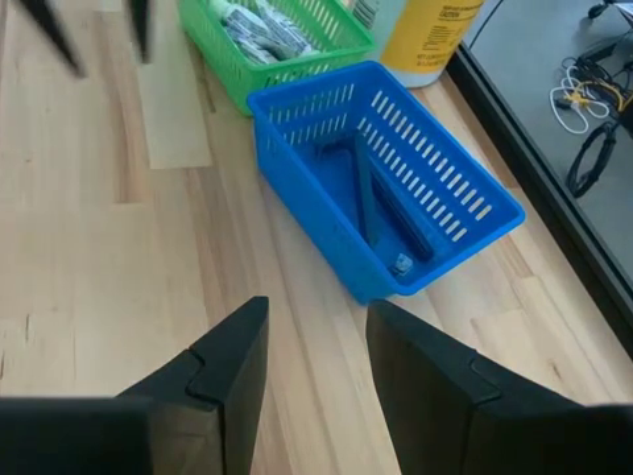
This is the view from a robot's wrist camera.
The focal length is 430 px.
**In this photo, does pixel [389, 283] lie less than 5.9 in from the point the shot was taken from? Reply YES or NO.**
NO.

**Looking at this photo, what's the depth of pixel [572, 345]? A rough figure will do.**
12 in.

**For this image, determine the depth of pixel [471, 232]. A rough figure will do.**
12 in.

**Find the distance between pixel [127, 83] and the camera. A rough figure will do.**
12 in.

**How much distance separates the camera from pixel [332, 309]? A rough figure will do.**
10 in.

